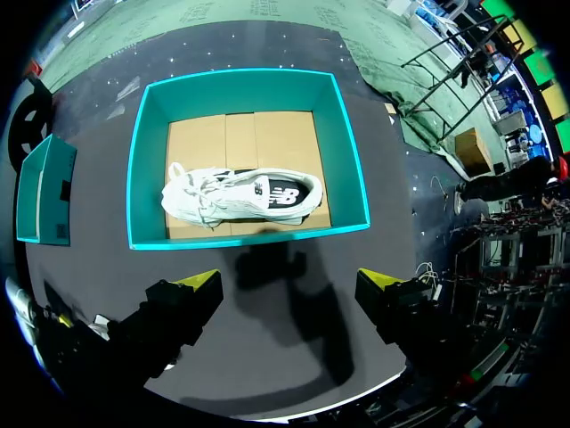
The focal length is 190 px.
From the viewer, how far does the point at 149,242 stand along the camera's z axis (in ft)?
0.728

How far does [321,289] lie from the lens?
38.4cm

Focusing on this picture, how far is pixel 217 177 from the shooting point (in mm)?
297

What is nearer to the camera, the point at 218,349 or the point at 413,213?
the point at 218,349

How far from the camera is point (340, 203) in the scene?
0.352m

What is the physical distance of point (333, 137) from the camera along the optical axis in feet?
1.137

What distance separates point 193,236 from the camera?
0.343 metres

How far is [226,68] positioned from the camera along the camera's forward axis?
123.1 cm

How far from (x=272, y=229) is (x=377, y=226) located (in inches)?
10.21

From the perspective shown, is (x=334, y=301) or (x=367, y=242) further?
(x=367, y=242)

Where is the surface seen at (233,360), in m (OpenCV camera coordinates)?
(-0.130, 0.365, 0.318)

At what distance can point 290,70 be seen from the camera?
28.7 centimetres

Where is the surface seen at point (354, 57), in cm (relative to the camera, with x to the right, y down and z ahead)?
(75.8, -170.5, 158.8)

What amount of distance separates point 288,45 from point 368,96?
978 mm

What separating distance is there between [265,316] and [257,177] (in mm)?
286

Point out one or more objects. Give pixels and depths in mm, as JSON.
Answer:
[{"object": "white shoe", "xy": [236, 197], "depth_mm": 278}]

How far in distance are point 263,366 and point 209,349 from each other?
134mm

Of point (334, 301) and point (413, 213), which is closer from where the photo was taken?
point (334, 301)
